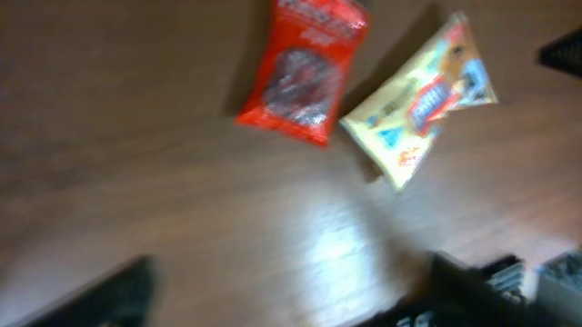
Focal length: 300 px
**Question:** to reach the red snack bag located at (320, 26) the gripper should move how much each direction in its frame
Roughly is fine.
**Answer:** To bring the fingertips to the red snack bag located at (320, 26), the gripper must move 3 cm to the right, 7 cm up and 26 cm forward.

